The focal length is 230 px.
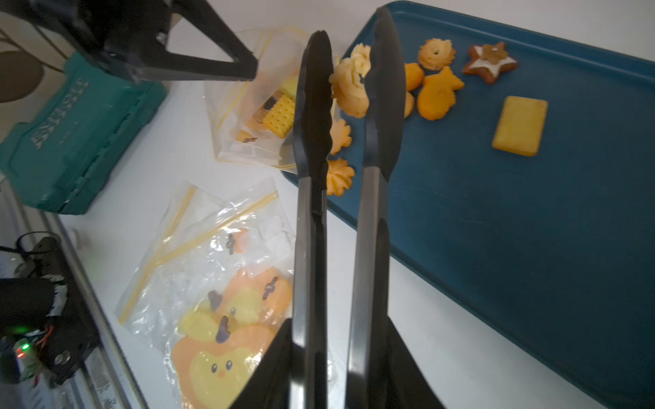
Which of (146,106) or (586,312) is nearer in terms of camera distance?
(586,312)

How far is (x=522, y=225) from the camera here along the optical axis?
0.680 feet

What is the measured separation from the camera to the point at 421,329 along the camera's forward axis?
0.21 metres

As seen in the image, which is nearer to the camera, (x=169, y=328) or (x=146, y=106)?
(x=169, y=328)

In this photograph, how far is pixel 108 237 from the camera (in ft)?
1.11

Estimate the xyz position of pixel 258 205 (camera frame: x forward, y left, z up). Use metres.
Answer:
(0.285, 0.091, -0.005)

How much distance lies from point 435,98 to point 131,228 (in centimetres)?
43.0

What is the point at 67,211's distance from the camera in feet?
1.14

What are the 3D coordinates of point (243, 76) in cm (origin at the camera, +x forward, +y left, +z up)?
(19.3, 7.5, 9.8)

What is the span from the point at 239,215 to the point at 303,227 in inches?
8.78

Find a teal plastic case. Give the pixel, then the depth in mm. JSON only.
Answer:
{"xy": [77, 141], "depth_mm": 337}

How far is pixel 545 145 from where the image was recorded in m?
0.22

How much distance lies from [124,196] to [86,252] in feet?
0.30

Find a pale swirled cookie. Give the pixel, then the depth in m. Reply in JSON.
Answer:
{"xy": [350, 84], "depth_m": 0.114}

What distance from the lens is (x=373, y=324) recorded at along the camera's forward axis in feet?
0.23

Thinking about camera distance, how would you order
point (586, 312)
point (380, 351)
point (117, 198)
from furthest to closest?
point (117, 198) → point (586, 312) → point (380, 351)

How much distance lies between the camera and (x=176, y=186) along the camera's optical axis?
329mm

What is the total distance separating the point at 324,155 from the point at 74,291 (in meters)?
0.44

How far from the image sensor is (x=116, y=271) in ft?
1.03
